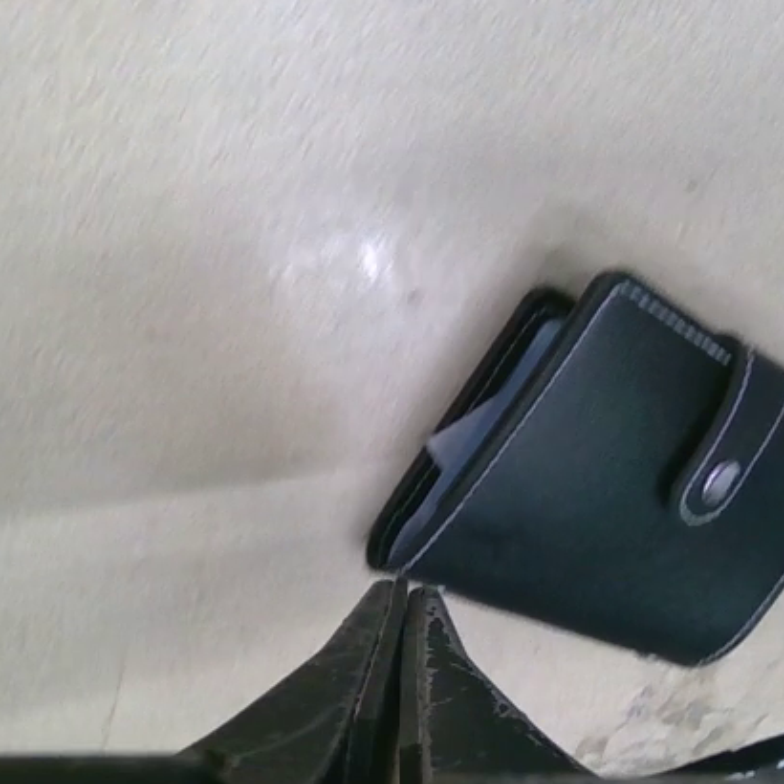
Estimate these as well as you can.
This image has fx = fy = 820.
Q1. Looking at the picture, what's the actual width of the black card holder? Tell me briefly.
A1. Looks like 0.076 meters.

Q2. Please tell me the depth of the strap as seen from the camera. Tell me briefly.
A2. Estimated at 0.171 meters.

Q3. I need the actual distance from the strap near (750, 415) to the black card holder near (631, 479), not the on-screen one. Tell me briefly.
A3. About 0.028 meters.

